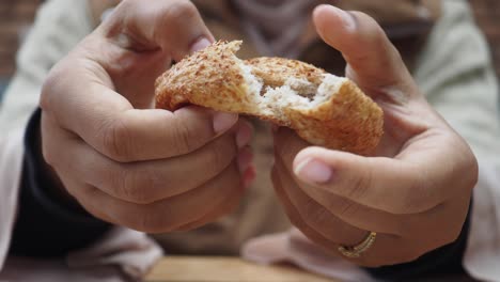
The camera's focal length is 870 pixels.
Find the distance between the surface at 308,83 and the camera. 38.0 centimetres
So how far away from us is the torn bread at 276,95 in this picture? 37.7 centimetres
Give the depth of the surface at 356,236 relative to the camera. 41.5 centimetres
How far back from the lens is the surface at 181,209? 41.4 centimetres
